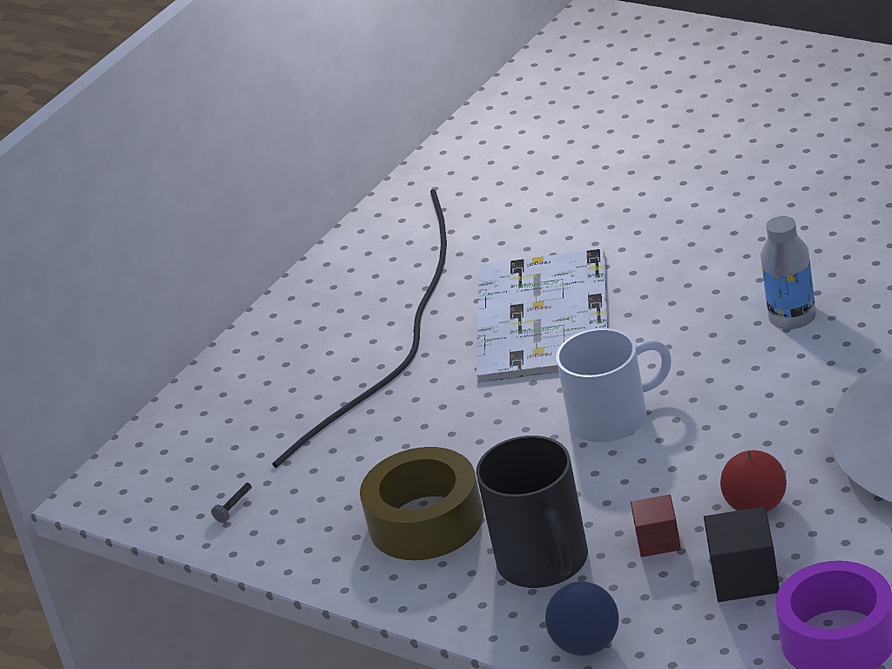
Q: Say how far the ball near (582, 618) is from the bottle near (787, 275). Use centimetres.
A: 52 centimeters
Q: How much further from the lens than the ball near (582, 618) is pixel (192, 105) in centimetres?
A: 44 centimeters
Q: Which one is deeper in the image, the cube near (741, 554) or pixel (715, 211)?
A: pixel (715, 211)
